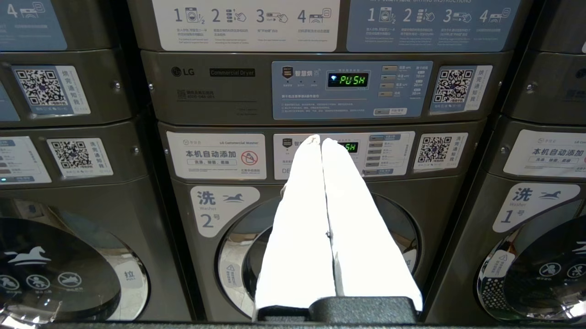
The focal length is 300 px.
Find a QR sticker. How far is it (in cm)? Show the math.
Pixel: (454, 80)
Endpoints: (453, 69), (453, 102)
Size in the image = 102 - 69 = 33 px
Real size ≈ 6.1 cm
Depth = focal length * real size / size in the image = 300 * 6.1 / 33 = 55.5 cm
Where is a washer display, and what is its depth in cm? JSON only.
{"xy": [509, 280], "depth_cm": 82.4}
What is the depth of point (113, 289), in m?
0.804
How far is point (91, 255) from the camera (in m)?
0.742
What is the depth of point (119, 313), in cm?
84.4
